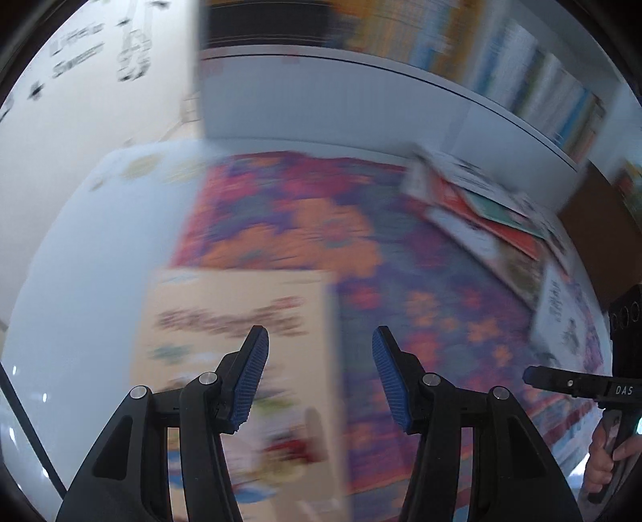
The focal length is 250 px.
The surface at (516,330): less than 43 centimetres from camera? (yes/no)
Yes.

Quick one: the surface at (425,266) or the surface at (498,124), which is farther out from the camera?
The surface at (498,124).

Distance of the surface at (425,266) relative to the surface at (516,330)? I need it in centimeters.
16.0 centimetres.

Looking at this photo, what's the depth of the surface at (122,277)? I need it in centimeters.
22.1 centimetres.

